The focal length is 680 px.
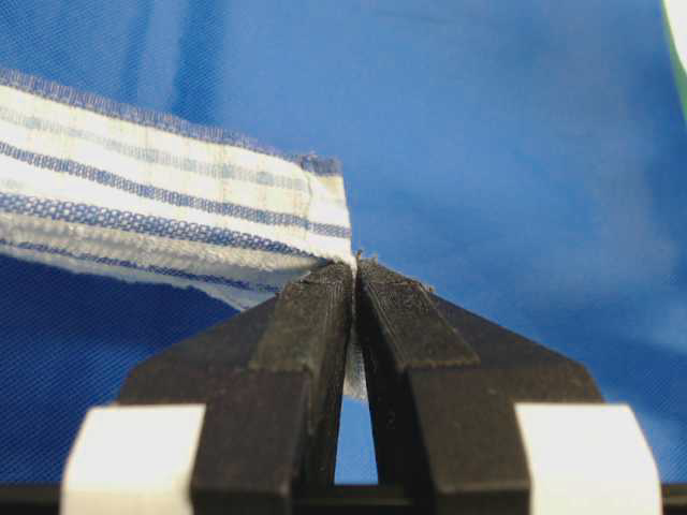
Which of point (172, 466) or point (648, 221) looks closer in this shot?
point (172, 466)

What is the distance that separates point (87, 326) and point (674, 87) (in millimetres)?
307

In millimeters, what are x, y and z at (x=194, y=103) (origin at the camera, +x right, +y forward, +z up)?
(-51, 255, 56)

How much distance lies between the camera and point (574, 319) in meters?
0.290

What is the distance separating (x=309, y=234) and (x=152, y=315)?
64mm

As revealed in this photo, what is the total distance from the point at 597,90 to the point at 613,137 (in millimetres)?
25

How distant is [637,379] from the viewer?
29.3cm

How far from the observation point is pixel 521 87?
31.5 centimetres

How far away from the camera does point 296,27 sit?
0.921ft

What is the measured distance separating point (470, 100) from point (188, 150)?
0.424 feet

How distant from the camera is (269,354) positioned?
0.278ft

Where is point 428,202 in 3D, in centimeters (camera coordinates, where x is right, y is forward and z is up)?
(4.0, 28.0, 2.1)

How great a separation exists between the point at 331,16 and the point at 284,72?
0.037 meters

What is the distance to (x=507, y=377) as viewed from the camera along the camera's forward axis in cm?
7.6

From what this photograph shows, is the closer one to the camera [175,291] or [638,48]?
[175,291]

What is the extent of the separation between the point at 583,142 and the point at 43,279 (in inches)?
9.48

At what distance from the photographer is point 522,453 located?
0.065m

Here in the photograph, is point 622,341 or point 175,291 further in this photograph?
point 622,341

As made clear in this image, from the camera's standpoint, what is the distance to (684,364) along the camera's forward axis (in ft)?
0.997

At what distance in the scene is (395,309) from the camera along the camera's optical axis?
0.363 ft

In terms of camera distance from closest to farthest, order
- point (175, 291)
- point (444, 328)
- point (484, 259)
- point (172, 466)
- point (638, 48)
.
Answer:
1. point (172, 466)
2. point (444, 328)
3. point (175, 291)
4. point (484, 259)
5. point (638, 48)

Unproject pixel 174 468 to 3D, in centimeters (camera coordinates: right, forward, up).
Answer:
(-1.5, 6.5, -2.0)

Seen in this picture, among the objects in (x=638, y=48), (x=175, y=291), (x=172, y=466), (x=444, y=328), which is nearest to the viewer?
(x=172, y=466)
